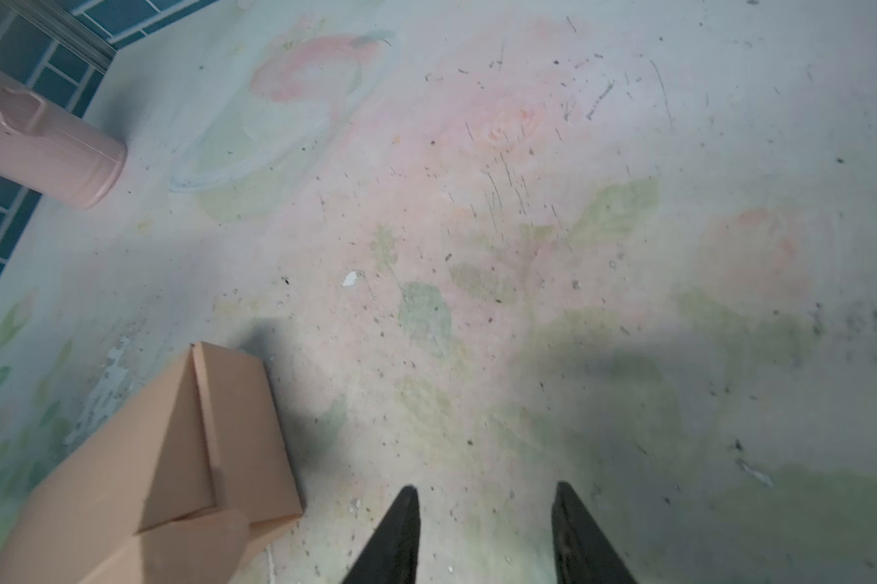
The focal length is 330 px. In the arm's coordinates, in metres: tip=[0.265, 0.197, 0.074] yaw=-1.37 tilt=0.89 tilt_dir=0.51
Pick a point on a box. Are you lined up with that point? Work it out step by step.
Box: at (170, 497)
Spot straight below the gripper: (530, 478)
Error right in the picture ≈ -0.134 m
Error up in the picture ≈ -0.007 m
Picture right, in the arm's axes = (cos(yaw), sin(yaw)) = (cos(-1.37), sin(-1.37)) = (0.199, -0.980)
Picture up, in the arm's axes = (-sin(yaw), cos(yaw)) = (0.980, 0.199)
Move = error right × picture right + error up × picture up = -0.134 × (0.199, -0.980) + (-0.007) × (0.980, 0.199) = (-0.034, 0.130) m
New position = tip + move = (0.265, 0.197) + (-0.034, 0.130) = (0.231, 0.327) m
Length of the move = √((-0.034)² + 0.130²) = 0.134 m
Lined up (within 0.02 m)? 0.134 ≥ 0.02, so no
